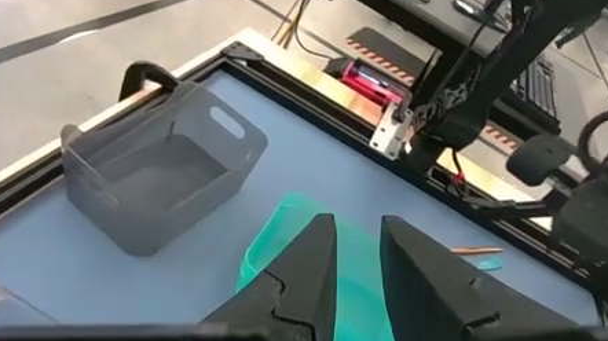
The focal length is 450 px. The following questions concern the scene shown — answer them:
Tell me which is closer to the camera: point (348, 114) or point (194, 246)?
point (194, 246)

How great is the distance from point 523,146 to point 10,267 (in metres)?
0.487

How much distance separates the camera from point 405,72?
3.121m

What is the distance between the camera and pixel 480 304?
6.3cm

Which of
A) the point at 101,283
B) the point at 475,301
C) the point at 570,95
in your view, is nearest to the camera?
the point at 475,301

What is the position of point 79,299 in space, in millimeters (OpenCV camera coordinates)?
(-200, 115, 406)

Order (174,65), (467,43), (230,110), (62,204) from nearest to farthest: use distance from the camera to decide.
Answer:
(62,204), (230,110), (467,43), (174,65)

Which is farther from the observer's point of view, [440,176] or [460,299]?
[440,176]

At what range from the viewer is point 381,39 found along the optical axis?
3393mm

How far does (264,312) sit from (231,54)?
0.749 m

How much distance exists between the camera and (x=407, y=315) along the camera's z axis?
0.274 ft

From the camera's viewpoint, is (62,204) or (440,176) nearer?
(62,204)

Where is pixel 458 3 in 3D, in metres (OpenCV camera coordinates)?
(0.387, -0.417, 1.083)

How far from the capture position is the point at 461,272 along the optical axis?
0.074m

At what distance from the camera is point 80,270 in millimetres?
425

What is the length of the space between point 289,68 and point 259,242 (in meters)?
0.455

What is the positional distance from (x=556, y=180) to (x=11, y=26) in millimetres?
2198

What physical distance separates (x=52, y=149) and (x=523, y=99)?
926 mm

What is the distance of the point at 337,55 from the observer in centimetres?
291.9

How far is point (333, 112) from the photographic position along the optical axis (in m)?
0.785

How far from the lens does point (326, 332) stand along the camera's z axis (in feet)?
0.231

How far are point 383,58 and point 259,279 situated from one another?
3.238 m

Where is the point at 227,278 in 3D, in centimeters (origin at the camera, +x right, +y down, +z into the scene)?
(-8.0, 11.4, 47.9)
